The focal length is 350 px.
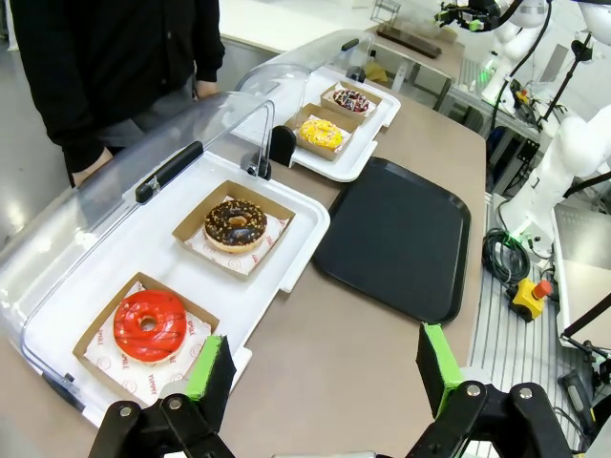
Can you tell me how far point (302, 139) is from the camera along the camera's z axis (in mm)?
681

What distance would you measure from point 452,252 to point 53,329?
66.5cm

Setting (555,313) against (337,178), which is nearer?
(337,178)

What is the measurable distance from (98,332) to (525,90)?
7.891 feet

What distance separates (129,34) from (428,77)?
7.617 ft

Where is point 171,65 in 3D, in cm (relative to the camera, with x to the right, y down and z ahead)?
(-26.7, -33.7, 59.9)

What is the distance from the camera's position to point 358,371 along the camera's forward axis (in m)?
0.43

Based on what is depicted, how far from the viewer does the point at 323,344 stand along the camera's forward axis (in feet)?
1.46

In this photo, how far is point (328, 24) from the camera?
138.7cm

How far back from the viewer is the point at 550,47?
1796mm

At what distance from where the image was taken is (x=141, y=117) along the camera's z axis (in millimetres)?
658

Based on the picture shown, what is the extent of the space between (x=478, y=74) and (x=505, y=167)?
628 millimetres

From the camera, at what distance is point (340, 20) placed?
147.8 cm

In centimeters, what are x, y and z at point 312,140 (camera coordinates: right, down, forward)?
(1.5, -18.8, 68.0)

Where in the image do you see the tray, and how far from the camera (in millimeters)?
(397, 235), 605 millimeters

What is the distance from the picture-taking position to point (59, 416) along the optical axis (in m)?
0.30

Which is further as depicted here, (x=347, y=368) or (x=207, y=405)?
(x=347, y=368)

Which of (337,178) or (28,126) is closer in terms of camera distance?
(337,178)
